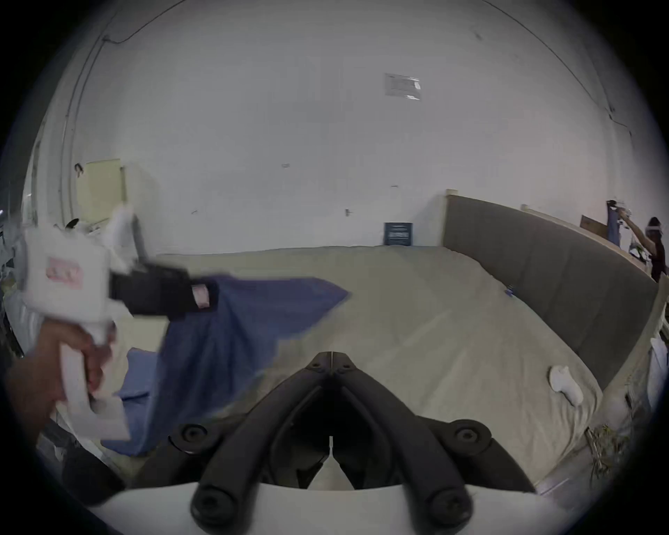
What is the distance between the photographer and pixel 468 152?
36.36 inches

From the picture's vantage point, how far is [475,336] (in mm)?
394

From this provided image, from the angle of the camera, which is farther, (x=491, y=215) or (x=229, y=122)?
(x=229, y=122)

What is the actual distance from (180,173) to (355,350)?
1425mm

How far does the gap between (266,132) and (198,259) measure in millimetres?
841

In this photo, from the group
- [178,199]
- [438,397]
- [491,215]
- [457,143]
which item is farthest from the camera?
[178,199]

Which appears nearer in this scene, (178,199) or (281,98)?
(281,98)

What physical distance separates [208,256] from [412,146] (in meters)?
1.37

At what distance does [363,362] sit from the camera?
1.247ft

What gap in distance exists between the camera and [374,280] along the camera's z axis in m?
0.71

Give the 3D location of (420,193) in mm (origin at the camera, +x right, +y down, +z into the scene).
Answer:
(506, -440, 1048)

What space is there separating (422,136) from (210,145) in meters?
1.25

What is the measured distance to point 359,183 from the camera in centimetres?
102.8

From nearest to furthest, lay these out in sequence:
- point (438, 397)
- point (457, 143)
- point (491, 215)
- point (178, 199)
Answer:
1. point (438, 397)
2. point (491, 215)
3. point (457, 143)
4. point (178, 199)

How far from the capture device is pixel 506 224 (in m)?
0.55

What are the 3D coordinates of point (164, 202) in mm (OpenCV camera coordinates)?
(-1194, -457, 1004)

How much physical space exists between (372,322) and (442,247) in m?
0.82

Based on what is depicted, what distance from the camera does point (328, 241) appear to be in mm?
1157

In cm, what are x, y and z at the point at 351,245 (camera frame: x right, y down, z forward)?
(9.7, -13.2, 116.8)

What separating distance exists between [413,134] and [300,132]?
2.091 feet

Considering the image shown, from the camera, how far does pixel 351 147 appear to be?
947 mm

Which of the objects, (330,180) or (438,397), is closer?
(438,397)

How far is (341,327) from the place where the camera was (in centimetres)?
48.1
